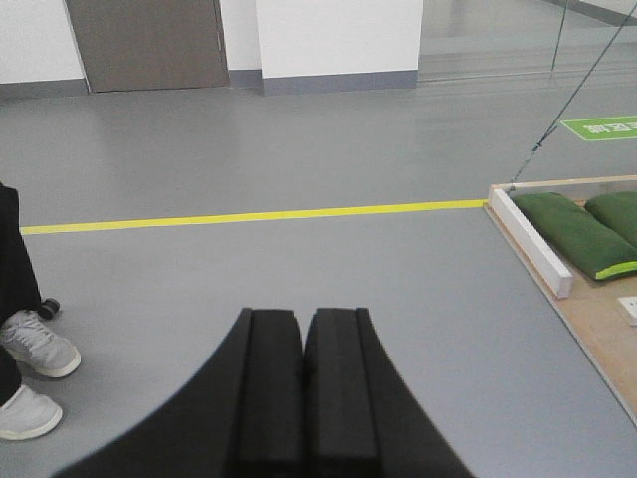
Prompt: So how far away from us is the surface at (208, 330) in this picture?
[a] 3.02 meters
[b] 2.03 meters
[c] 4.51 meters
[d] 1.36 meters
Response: d

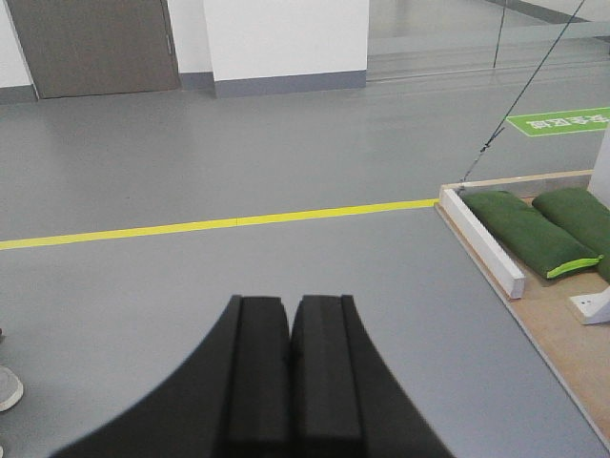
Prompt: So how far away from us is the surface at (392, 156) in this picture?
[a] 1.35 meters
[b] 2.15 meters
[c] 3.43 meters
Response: b

